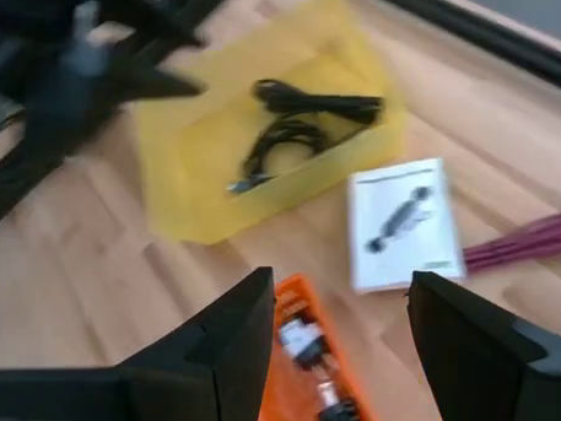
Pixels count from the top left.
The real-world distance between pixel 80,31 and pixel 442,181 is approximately two hundred sixty-nine millimetres.
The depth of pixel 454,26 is three hundred ninety-three millimetres.
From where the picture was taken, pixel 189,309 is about four hundred six millimetres away.
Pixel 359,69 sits four hundred twenty-one millimetres from the camera.
